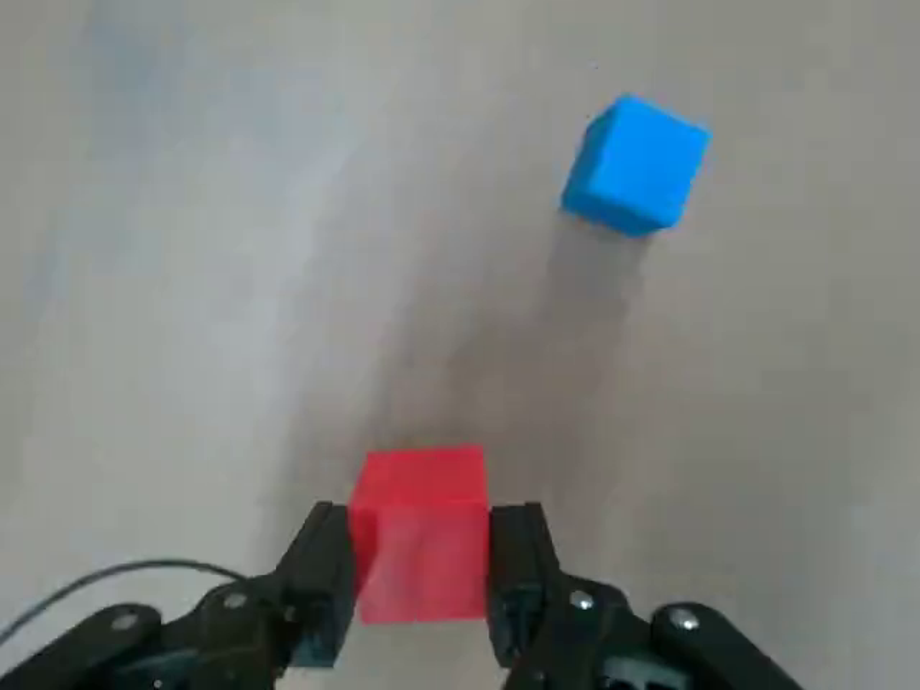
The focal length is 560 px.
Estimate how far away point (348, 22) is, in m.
0.207
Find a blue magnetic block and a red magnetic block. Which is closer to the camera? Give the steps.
Blue magnetic block: at (634, 164), depth ~ 19.0 cm
Red magnetic block: at (421, 555), depth ~ 13.2 cm
Compare the depths: 13.2 < 19.0
Closer: red magnetic block
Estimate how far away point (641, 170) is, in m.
0.191
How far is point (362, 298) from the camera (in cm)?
21.7
